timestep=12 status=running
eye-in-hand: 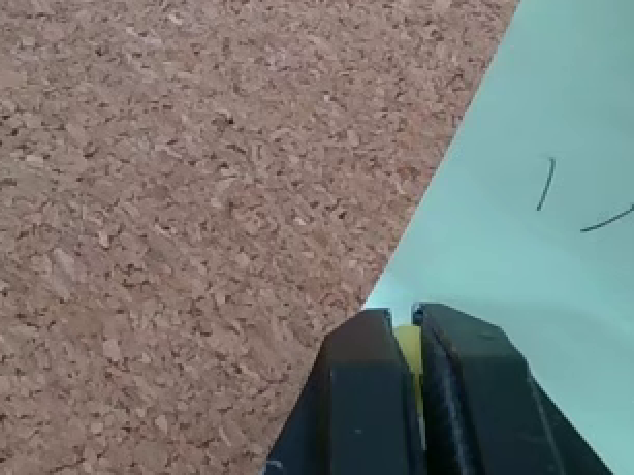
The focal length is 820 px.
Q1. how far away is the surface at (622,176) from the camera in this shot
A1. 4 inches

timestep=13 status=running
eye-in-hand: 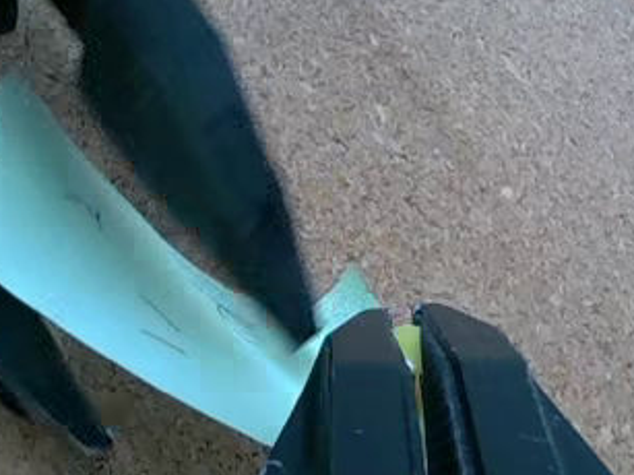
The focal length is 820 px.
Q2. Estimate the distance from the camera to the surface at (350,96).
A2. 8 inches

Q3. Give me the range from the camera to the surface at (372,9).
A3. 9 inches

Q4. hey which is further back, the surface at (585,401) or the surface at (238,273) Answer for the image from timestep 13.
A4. the surface at (585,401)

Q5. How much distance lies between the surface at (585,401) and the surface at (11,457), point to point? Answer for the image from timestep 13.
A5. 4 inches

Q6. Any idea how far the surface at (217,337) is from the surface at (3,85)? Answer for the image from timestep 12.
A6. 2 inches

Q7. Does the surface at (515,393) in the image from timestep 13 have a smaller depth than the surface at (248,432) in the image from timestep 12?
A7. yes

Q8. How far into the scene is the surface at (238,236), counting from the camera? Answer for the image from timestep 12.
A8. 4 inches

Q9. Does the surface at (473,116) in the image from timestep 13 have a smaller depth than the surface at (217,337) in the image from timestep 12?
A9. no

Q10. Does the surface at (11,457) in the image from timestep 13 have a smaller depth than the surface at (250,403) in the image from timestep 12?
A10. no

